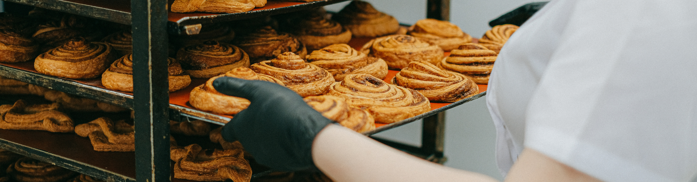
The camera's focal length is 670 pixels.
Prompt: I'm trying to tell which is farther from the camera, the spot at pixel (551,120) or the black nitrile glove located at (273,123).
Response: black nitrile glove located at (273,123)

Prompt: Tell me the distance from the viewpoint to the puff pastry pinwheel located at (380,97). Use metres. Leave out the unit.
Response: 0.798

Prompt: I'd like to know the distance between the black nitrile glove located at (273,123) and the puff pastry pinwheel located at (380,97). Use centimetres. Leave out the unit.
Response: 20.4

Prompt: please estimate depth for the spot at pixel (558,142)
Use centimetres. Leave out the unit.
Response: 49.3

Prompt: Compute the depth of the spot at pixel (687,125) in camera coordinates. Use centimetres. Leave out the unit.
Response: 51.3

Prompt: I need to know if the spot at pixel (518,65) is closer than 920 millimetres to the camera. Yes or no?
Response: yes

